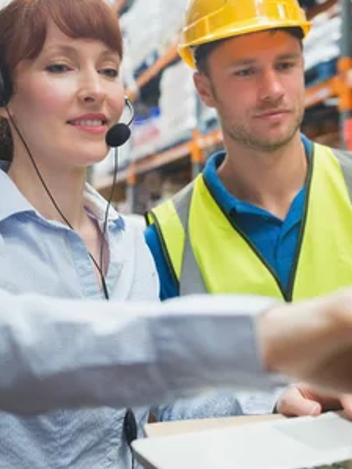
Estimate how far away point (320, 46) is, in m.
3.494
